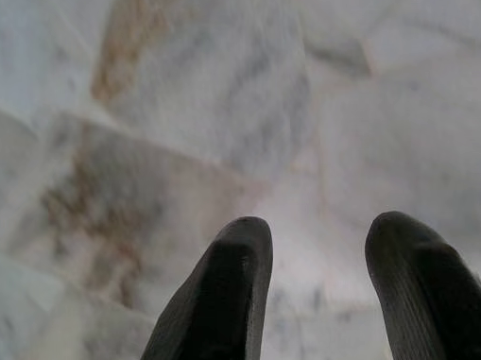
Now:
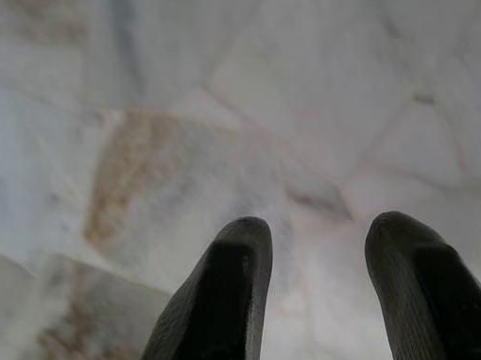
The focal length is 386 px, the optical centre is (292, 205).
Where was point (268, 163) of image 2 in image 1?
[289, 14]
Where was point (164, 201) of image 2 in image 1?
[177, 54]
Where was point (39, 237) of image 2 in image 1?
[44, 95]
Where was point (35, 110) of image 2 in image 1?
out of view
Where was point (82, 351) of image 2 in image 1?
[85, 213]
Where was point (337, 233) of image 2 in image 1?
[355, 90]
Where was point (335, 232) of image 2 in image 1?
[353, 89]
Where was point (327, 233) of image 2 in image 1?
[344, 90]
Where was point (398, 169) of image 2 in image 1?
[423, 23]
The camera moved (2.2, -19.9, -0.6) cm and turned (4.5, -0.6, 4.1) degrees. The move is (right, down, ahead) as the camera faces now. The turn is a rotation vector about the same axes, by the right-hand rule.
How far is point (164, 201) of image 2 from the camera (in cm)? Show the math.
Match in image 1: (177, 54)
Lens distortion: small
With the camera's turn undone = (177, 54) rotated by (-4.5, 0.6, -4.1) degrees = (175, 96)
Parallax in y = 96 - 201 = -105 px
Pixels from centre = 96 - 205 = -109 px
Depth = (focal length * move down - pixels from centre * move ahead) / parallax = (386 * (-19.9) - (-109) * (-0.6)) / (-105) = (-7681.4 - 65.4) / (-105) = -7746.8 / (-105) = 73.8 cm
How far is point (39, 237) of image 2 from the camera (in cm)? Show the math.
Match in image 1: (44, 95)
Lens distortion: small
With the camera's turn undone = (44, 95) rotated by (-4.5, 0.6, -4.1) degrees = (48, 145)
Parallax in y = 145 - 237 = -92 px
Pixels from centre = 145 - 205 = -60 px
Depth = (focal length * move down - pixels from centre * move ahead) / parallax = (386 * (-19.9) - (-60) * (-0.6)) / (-92) = (-7681.4 - 36) / (-92) = -7717.4 / (-92) = 83.9 cm
